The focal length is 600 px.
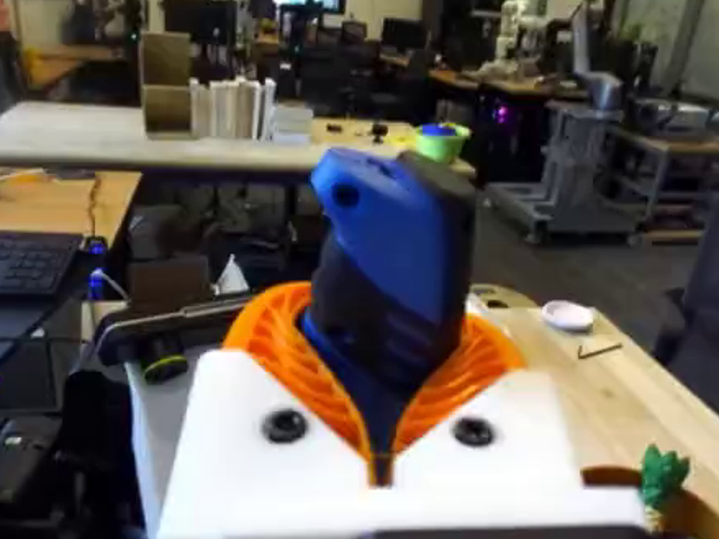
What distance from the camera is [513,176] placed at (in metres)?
4.21

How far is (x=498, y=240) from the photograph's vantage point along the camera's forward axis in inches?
137.49

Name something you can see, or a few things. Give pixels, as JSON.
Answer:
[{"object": "screwdriver", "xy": [390, 290]}]

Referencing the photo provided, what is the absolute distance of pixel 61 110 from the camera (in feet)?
6.92

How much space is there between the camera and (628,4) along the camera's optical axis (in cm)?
537.3

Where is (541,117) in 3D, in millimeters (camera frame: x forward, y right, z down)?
(4058, 1236, -1037)

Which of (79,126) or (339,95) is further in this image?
(339,95)

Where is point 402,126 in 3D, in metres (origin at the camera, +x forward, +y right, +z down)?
(2.509, 0.179, -0.599)

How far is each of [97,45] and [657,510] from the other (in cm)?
424.2

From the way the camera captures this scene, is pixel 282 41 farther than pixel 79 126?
Yes

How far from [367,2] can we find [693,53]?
2852 mm

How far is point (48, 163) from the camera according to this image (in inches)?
64.25

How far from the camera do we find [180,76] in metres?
2.07

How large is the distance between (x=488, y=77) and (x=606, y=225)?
1308 millimetres

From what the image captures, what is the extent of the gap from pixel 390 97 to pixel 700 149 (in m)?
2.14

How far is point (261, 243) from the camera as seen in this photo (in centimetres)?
260.7

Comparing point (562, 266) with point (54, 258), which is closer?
point (54, 258)

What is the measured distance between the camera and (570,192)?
143.83 inches
